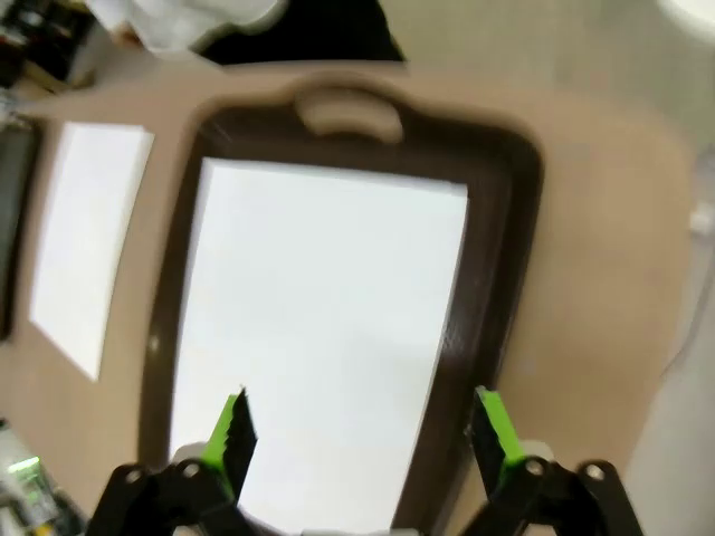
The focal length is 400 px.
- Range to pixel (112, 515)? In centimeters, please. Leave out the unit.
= 6.8
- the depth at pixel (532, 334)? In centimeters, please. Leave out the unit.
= 24.9
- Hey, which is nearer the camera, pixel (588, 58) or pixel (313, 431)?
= pixel (313, 431)
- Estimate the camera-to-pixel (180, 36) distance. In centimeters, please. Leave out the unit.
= 45.4
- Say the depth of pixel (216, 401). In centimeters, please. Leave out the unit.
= 33.1
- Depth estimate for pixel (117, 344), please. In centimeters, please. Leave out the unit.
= 38.5
